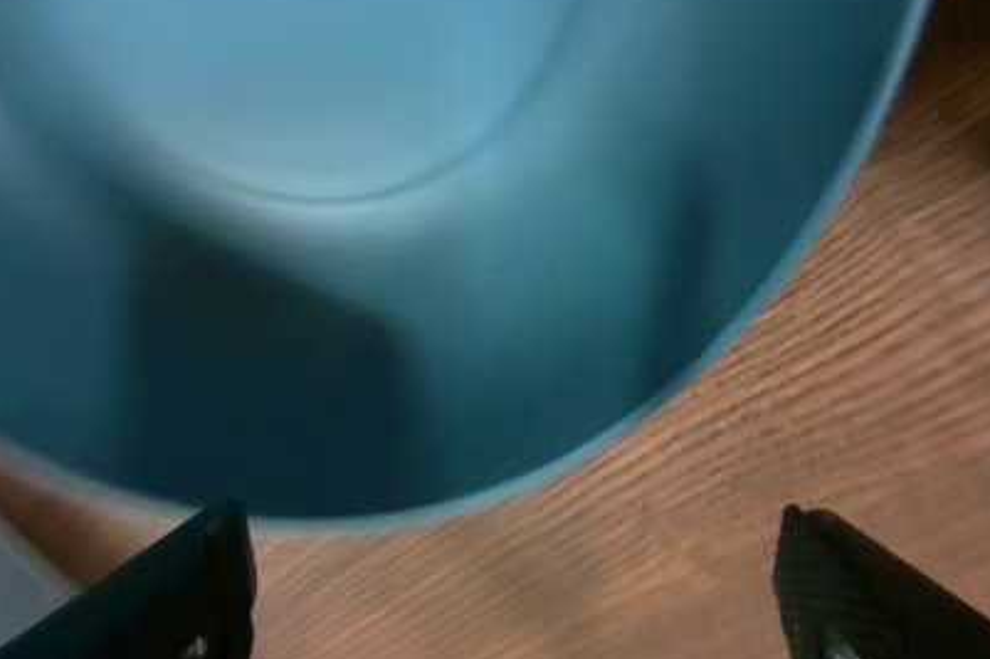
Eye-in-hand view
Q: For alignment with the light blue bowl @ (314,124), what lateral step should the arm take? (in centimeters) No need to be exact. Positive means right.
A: -4
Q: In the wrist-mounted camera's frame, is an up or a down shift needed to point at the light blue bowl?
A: up
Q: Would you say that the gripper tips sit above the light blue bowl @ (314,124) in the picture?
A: no
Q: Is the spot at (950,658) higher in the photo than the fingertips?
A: no
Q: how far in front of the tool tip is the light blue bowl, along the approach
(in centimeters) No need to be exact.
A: 8
